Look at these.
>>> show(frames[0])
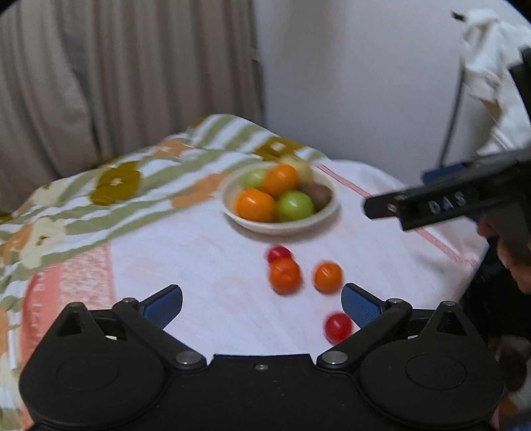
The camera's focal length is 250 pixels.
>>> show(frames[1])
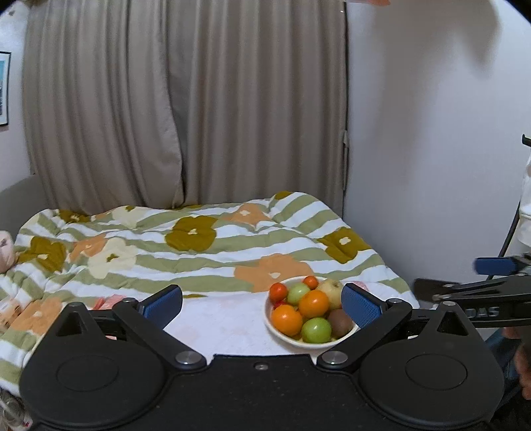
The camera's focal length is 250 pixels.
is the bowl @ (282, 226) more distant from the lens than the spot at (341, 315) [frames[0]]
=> Yes.
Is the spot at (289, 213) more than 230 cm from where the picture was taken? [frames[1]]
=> No.
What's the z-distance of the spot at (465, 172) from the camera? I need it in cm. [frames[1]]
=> 62.8 cm from the camera.
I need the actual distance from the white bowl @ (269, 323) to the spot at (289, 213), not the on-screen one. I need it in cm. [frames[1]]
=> Roughly 89.9 cm in a straight line.
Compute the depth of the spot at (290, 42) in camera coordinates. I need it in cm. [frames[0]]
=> Estimated at 96.7 cm.
